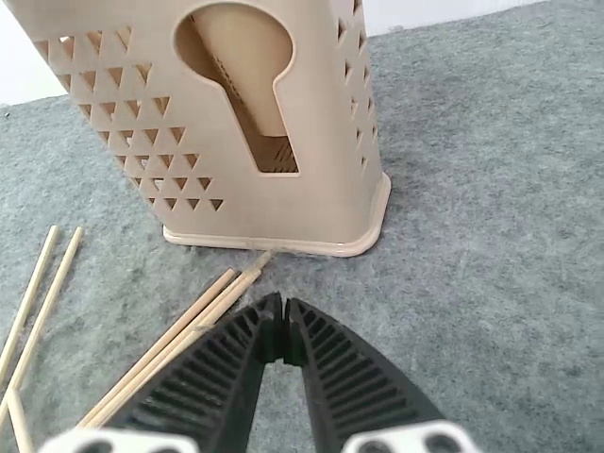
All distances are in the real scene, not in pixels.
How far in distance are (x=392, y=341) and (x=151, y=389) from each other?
13.6cm

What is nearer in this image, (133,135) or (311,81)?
(311,81)

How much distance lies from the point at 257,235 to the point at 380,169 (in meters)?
0.08

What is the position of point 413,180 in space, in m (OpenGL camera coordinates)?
(0.063, 0.029, -0.265)

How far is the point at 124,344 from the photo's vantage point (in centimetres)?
23.7

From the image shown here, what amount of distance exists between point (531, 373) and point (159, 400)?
0.16 m

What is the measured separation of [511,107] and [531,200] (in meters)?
0.09

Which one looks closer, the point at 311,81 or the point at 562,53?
the point at 311,81

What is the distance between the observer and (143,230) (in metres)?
0.29

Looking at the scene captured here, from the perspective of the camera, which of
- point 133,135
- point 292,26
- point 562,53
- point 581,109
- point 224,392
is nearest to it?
point 224,392

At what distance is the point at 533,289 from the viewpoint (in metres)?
0.20

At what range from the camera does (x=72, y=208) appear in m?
0.33

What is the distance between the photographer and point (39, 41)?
0.19 m

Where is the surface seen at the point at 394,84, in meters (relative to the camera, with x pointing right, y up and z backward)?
(0.065, 0.113, -0.338)

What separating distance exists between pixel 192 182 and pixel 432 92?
0.20 metres

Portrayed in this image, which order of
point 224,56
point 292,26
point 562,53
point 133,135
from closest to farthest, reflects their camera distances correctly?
point 292,26 < point 224,56 < point 133,135 < point 562,53

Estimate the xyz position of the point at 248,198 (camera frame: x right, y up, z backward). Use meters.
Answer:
(-0.034, 0.015, -0.228)

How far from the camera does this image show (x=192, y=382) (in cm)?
9.0

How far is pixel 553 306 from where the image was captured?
0.19 metres

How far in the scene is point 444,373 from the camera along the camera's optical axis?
187 mm

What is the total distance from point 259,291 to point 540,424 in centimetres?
14.5

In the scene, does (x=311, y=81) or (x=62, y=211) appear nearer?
(x=311, y=81)

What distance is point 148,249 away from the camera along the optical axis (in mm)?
281
